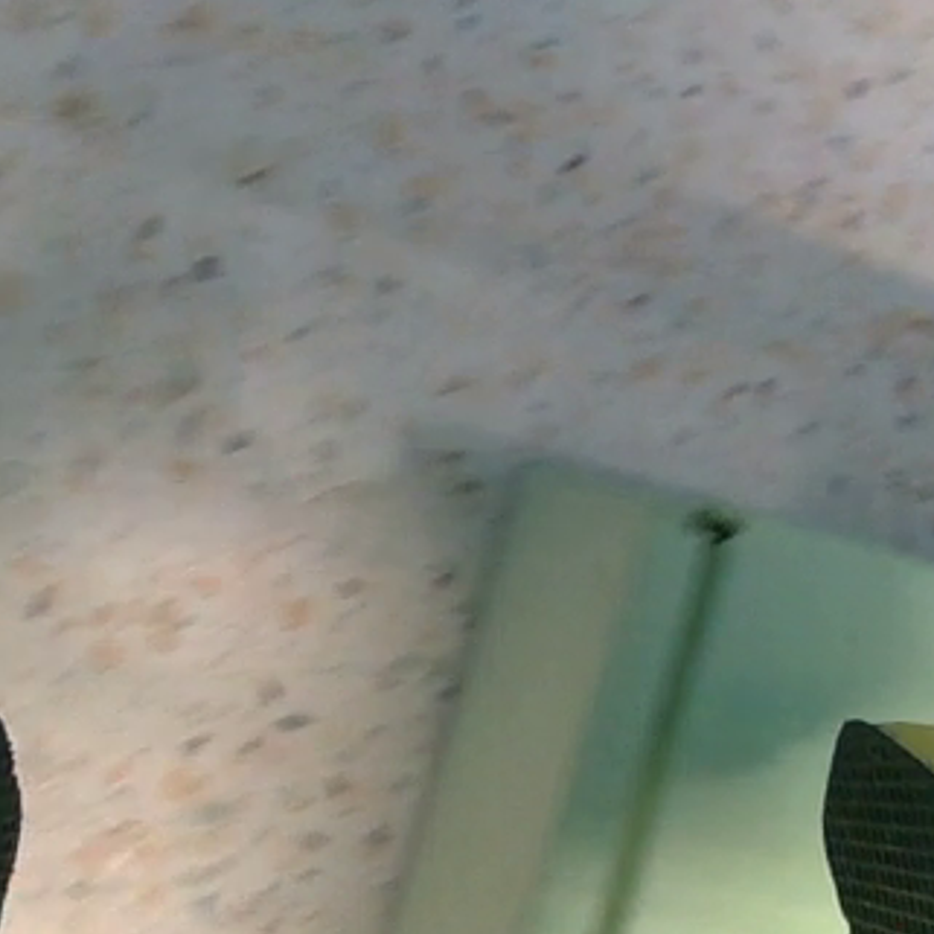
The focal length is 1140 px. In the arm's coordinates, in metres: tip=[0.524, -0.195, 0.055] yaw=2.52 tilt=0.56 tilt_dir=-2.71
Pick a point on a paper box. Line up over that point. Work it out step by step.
Paper box: at (932, 685)
Going straight down, the gripper lands at: (325, 663)
Error right in the picture ≈ 0.048 m
Error up in the picture ≈ 0.005 m
Picture right, in the arm's axes = (cos(yaw), sin(yaw)) = (cos(2.52), sin(2.52)) = (-0.813, 0.582)
Picture up, in the arm's axes = (-sin(yaw), cos(yaw)) = (-0.582, -0.813)
Move = error right × picture right + error up × picture up = 0.048 × (-0.813, 0.582) + 0.005 × (-0.582, -0.813) = (-0.042, 0.024) m
Goal = tip + move = (0.524, -0.195) + (-0.042, 0.024) = (0.482, -0.171) m
Distance to move = √((-0.042)² + 0.024²) = 0.048 m
Already lined up (within 0.02 m)? 0.048 ≥ 0.02, so no
